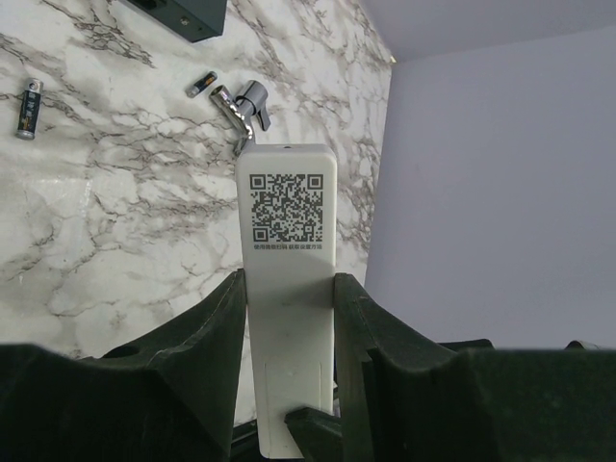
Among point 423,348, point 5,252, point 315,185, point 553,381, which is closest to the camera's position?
point 553,381

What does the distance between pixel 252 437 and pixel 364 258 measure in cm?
40.6

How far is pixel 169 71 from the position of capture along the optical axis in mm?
361

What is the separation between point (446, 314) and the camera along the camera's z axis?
73.4cm

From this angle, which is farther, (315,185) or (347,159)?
(347,159)

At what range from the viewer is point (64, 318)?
0.970ft

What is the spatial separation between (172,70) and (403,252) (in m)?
0.578

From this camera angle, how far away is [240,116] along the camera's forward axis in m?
0.420

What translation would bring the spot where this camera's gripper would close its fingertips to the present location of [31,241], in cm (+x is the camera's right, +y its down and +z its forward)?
(-19.8, -1.5, 12.4)

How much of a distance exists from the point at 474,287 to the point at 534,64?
0.448 meters

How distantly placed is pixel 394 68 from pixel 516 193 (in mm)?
400

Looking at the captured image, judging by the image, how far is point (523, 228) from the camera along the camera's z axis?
691 mm

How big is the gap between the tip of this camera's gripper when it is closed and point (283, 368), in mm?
39

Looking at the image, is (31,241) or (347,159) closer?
(31,241)

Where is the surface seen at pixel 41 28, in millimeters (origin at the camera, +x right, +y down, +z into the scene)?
(-194, -149, 269)

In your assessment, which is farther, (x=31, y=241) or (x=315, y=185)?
(x=31, y=241)

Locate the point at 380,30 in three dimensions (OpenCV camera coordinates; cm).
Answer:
(14.5, -42.4, 77.2)

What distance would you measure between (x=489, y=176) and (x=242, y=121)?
1.738 feet

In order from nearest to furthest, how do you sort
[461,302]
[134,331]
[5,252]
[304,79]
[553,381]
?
1. [553,381]
2. [5,252]
3. [134,331]
4. [304,79]
5. [461,302]

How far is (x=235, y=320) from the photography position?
114 mm

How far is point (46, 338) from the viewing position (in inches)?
11.26

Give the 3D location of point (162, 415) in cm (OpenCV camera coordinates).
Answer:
(-2.3, 2.8, 5.8)

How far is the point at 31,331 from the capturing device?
0.909 ft

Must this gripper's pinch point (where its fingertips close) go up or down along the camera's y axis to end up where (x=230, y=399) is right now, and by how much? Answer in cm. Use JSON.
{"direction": "down", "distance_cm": 2.8}

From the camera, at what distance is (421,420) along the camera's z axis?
1.84 inches

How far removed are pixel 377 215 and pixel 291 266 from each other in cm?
71.1

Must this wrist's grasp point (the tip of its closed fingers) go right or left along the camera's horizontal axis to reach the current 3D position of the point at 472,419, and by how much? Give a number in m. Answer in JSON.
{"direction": "right", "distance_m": 0.021}
